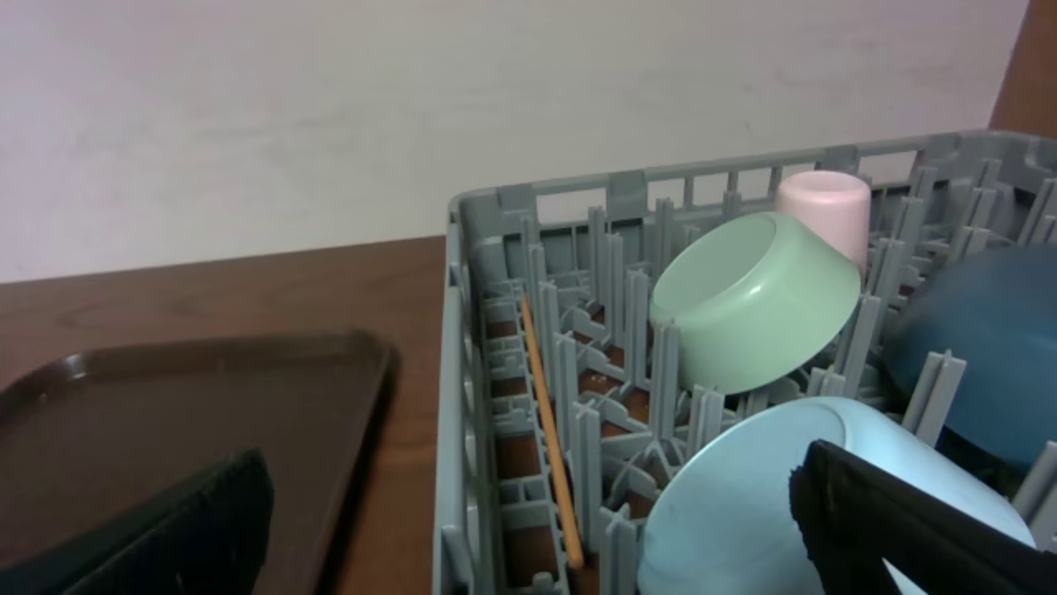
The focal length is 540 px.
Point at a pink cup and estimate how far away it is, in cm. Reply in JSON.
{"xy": [823, 197], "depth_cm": 35.1}
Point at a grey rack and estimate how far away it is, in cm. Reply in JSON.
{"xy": [970, 204], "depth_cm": 45.9}
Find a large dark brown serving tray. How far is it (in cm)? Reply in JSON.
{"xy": [129, 414], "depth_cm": 40.8}
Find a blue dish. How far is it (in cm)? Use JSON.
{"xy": [981, 311], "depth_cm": 24.6}
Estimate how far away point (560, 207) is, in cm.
49.8
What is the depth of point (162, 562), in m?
0.07
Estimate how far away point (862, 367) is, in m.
0.30
